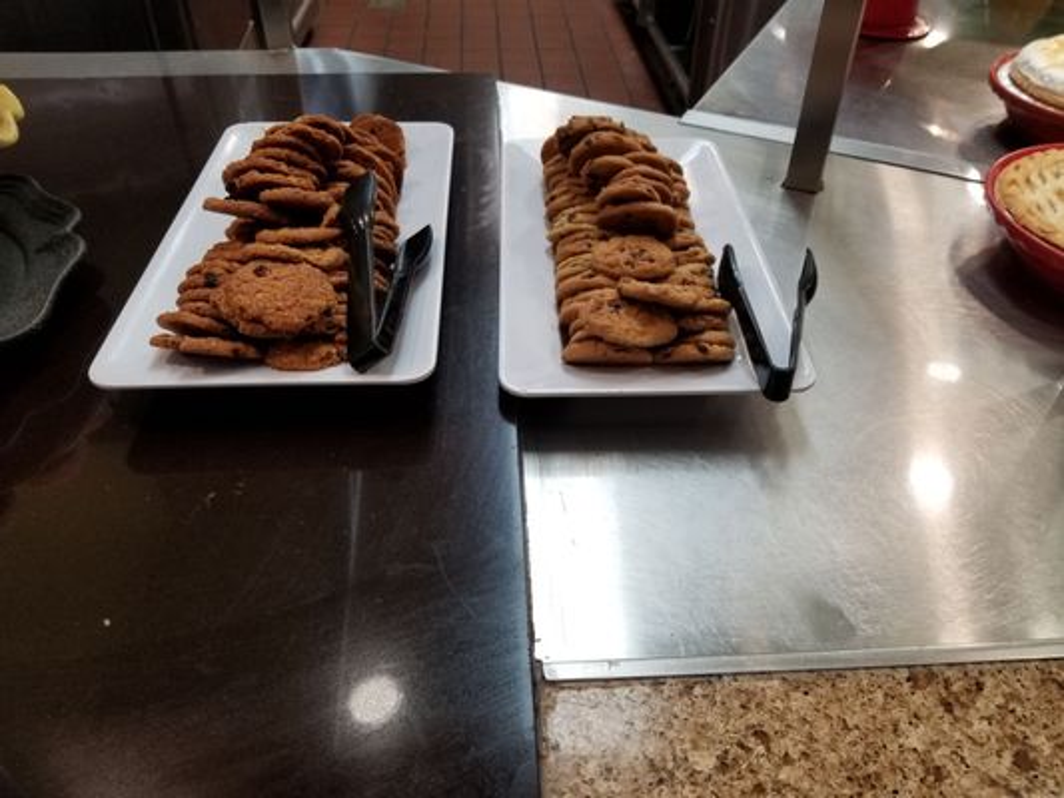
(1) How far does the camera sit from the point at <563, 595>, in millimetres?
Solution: Depth: 710mm.
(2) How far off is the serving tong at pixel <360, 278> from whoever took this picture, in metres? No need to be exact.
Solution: I'd estimate 0.82m.
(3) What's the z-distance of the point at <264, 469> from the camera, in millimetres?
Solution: About 781mm.
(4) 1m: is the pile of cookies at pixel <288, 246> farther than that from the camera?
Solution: no
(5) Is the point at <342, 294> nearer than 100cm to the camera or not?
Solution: yes
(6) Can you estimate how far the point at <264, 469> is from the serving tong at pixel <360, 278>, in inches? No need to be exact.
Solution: The distance is about 6in.
